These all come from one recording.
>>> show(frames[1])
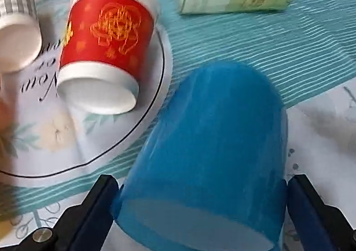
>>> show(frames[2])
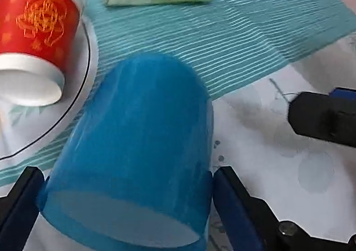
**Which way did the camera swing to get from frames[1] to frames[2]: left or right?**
Right.

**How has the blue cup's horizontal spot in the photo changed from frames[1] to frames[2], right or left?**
Left.

